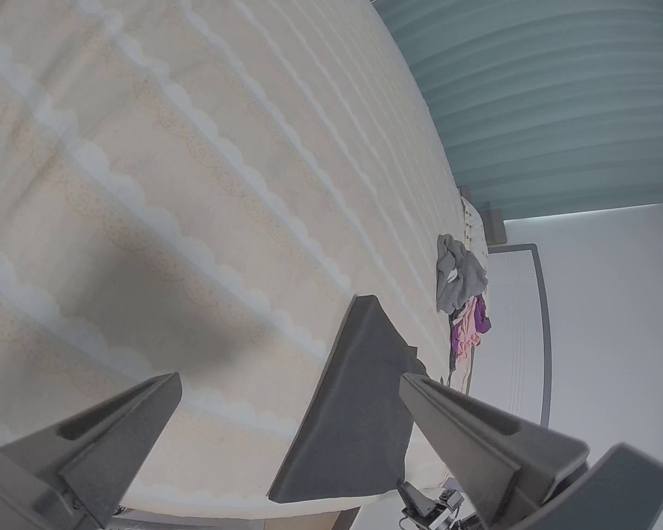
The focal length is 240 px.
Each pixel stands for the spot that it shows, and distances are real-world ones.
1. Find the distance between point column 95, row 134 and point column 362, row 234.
280 mm.
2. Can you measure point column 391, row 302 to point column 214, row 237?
286 mm.
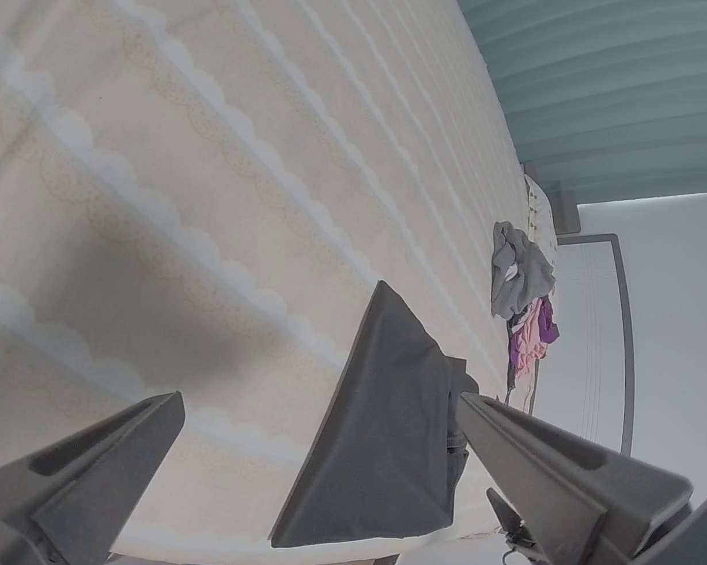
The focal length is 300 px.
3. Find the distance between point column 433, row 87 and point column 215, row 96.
405 mm.
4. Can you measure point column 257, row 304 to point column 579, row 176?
2050 mm.
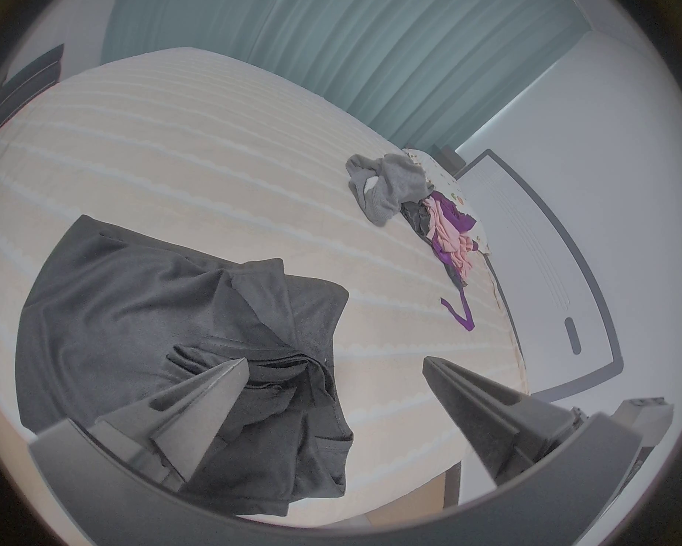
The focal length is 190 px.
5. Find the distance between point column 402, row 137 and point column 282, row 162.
1470 mm.
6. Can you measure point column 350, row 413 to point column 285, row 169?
384 mm.
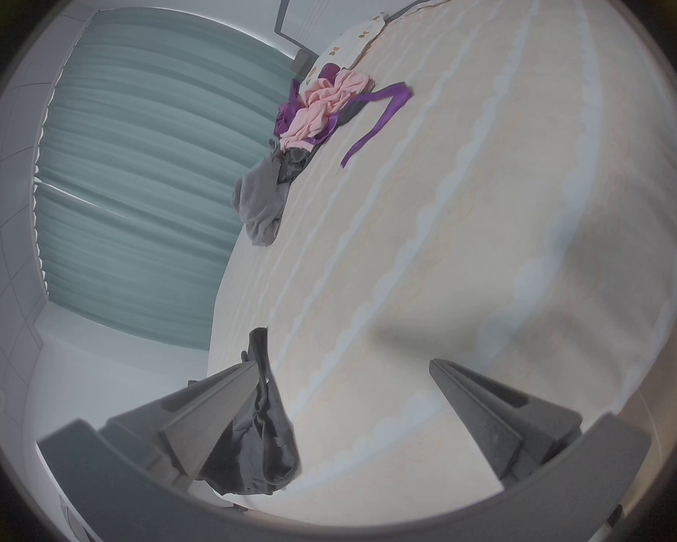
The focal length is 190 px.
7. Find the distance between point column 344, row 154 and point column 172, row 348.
2981 mm.
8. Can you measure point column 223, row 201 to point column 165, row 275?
1002 mm.
